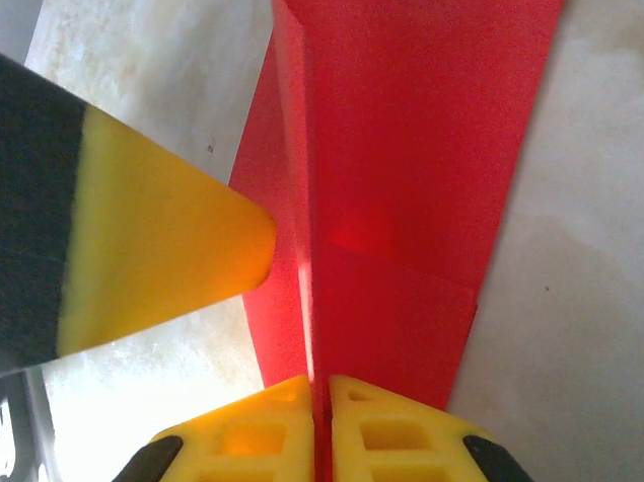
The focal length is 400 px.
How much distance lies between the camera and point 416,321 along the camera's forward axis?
9.3 centimetres

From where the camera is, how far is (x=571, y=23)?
0.081 meters

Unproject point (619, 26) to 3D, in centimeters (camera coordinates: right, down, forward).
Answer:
(5.7, -4.1, 7.6)

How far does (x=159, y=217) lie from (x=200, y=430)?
0.036 metres

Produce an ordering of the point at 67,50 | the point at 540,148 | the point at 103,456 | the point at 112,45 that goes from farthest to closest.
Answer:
the point at 67,50, the point at 112,45, the point at 103,456, the point at 540,148

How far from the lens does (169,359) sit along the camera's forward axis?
161 millimetres

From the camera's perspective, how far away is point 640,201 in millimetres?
70

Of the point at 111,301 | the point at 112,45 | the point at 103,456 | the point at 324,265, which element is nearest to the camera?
the point at 111,301

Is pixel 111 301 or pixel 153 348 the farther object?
pixel 153 348

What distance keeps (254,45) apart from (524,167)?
0.114 m

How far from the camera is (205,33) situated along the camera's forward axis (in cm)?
17.7

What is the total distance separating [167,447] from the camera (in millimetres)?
60

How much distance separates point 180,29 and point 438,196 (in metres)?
0.167

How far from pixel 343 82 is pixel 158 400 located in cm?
14.1

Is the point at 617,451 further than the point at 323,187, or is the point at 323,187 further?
the point at 323,187

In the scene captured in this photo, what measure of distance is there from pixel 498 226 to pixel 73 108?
8.0 cm

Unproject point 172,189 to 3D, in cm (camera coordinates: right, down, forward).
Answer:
(-2.4, -0.8, 6.4)

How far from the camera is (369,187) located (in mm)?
105

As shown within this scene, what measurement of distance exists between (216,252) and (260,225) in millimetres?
12

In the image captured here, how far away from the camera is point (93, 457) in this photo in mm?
193

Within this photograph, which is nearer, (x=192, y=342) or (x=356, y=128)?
(x=356, y=128)

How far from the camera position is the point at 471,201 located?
0.294 feet

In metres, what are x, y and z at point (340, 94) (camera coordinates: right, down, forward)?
(0.005, -0.043, 0.116)
